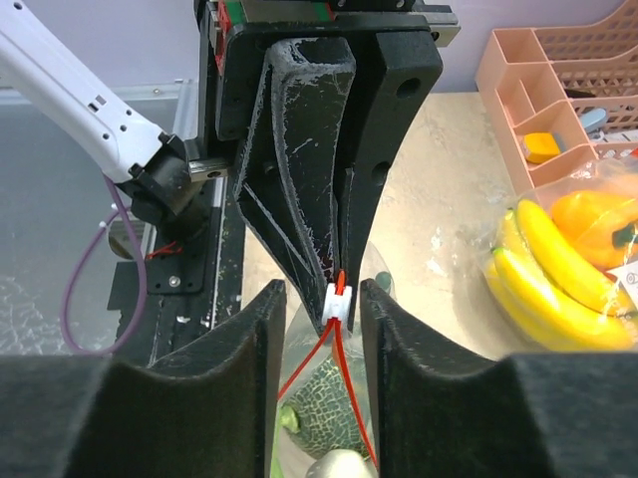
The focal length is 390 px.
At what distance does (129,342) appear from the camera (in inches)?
17.97

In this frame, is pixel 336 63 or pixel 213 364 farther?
pixel 336 63

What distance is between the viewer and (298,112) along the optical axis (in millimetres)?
108

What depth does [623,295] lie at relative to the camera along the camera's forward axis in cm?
36.1

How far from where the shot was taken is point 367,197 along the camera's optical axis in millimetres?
145

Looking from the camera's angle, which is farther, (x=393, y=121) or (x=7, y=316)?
(x=7, y=316)

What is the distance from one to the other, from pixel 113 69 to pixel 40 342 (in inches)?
17.36

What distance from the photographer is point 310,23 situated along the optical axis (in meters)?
0.10

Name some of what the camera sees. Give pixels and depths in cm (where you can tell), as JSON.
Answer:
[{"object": "orange", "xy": [593, 220], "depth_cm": 37.8}, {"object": "netted melon", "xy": [334, 408]}, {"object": "slider", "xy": [339, 300], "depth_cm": 14.5}]

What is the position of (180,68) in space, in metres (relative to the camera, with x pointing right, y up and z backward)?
(-0.241, 0.293, -0.646)

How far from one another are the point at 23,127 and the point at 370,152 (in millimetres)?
724

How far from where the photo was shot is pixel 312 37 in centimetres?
10.2

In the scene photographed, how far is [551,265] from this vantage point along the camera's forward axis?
1.302 feet

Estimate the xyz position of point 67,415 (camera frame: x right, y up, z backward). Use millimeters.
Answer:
(-21, -14, -31)

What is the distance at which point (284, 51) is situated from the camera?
97 millimetres

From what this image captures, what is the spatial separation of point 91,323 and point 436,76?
0.50m

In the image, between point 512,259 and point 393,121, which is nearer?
point 393,121

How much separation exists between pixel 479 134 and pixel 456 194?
129mm
